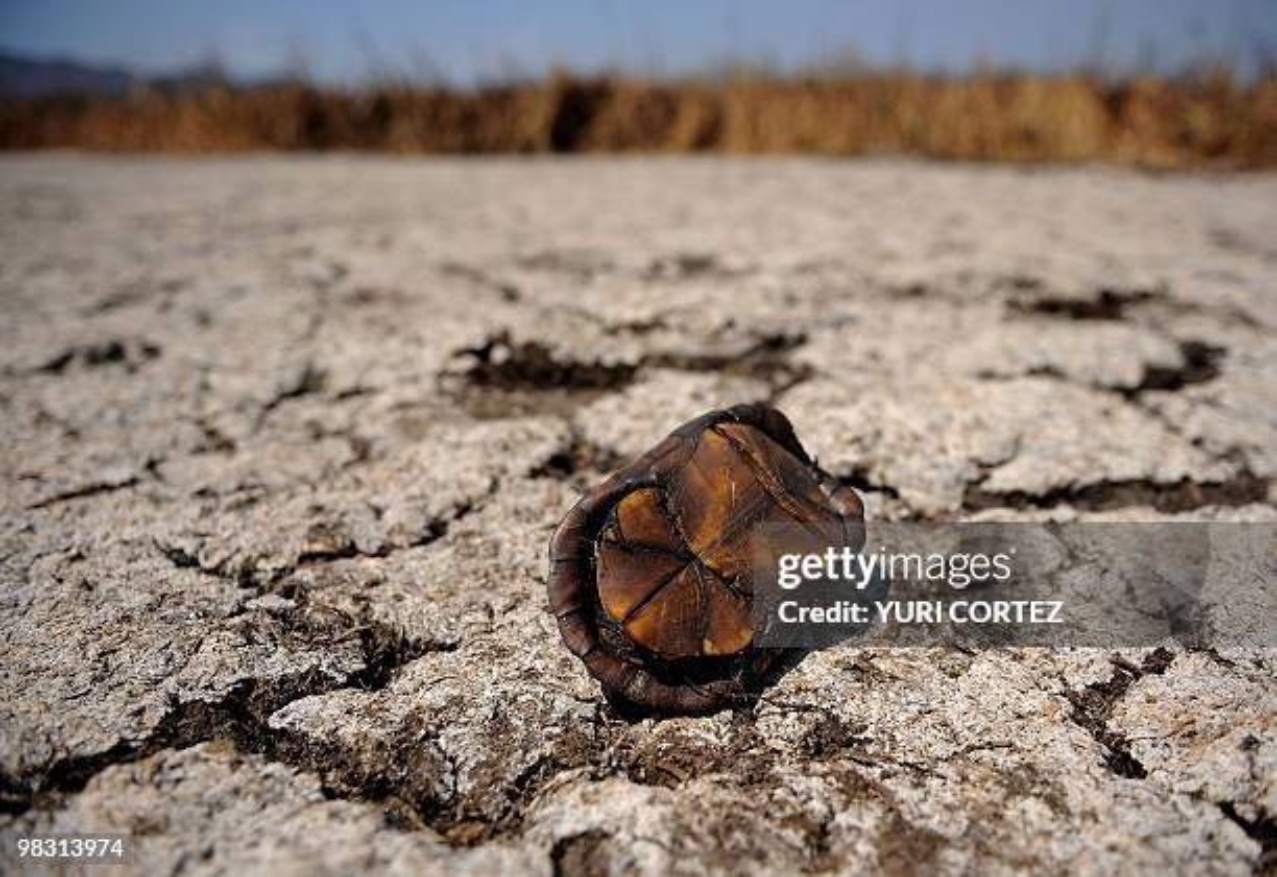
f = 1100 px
Not the length, the width: how wide is the tortoise shell at <691, 558>, in cm? A rough figure will do. Write numbers in words.
nine centimetres
